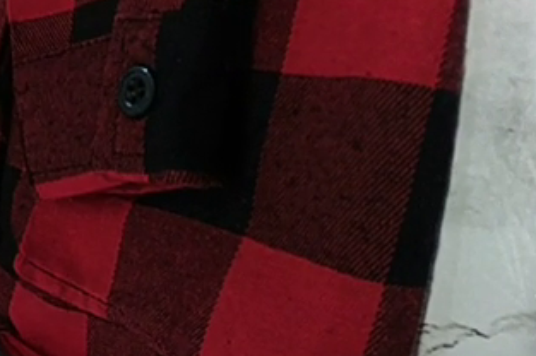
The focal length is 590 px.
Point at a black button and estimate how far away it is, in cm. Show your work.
Position in the image: (137, 86)
Opposite edges: (136, 67), (136, 117)
Apparent span = 117 - 67 = 50 px
Physical span ~ 1.2 cm
Distance = focal length * physical span / apparent span = 590 * 1.2 / 50 = 14.2 cm
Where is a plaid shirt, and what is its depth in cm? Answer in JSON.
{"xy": [166, 189], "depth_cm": 13.4}
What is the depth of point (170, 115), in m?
0.128
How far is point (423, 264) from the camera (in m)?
0.119
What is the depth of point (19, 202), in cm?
17.5
